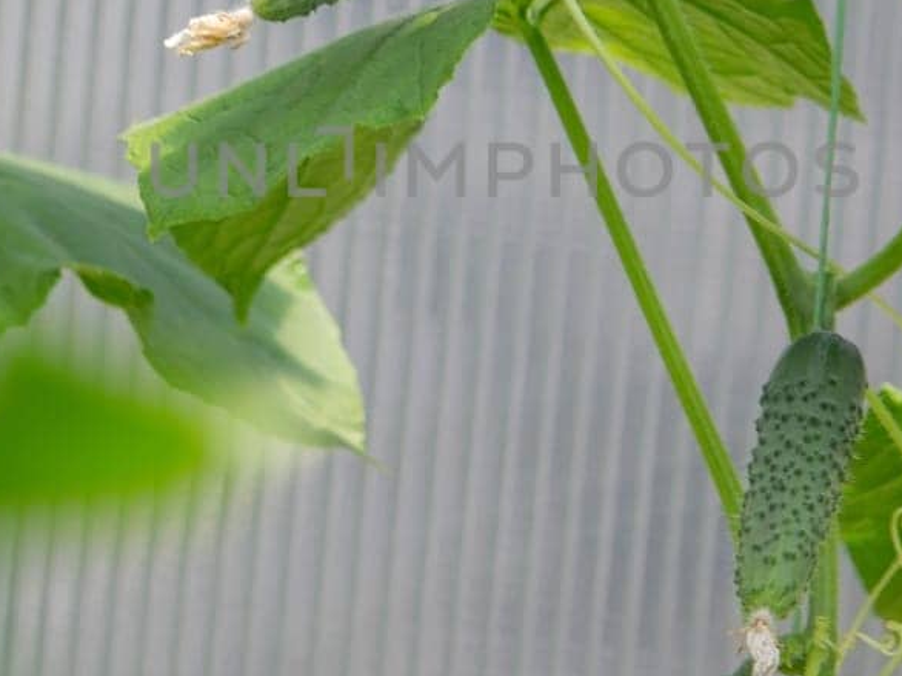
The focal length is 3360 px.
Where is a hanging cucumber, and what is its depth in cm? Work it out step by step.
Pixel: (795, 482)
Edge pixels: (756, 673), (830, 334)
Size in pixels = sqrt((830 - 756)**2 + (673 - 334)**2) = 347 px
Real size ~ 5.8 cm
Distance = focal length * real size / size in pixels = 3360 * 5.8 / 347 = 56.2 cm
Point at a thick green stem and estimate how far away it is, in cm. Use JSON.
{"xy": [674, 16], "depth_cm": 62.0}
